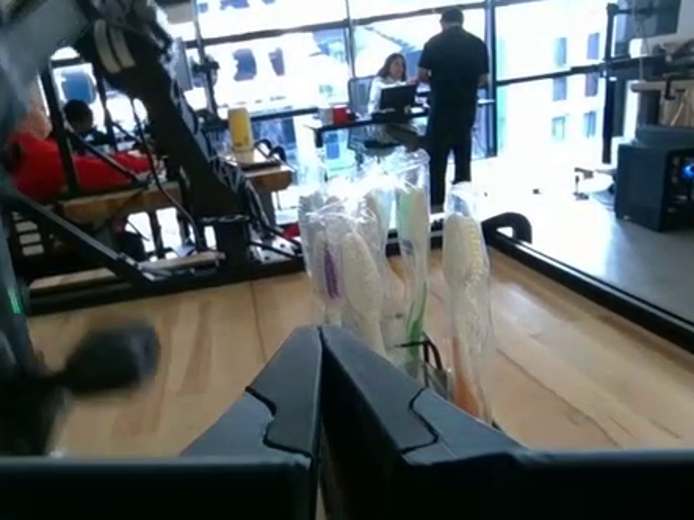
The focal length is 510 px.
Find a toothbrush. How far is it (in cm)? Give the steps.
Position in the image: (466, 262)
Opposite edges: (451, 318), (490, 316)
Apparent size = √((490 - 451)² + (318 - 316)²) = 39 px
True size ≈ 1.7 cm
Distance from the camera = focal length · true size / apparent size = 510 · 1.7 / 39 = 22.2 cm
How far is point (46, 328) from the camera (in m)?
0.67
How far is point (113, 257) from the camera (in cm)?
72.6
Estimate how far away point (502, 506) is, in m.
0.04
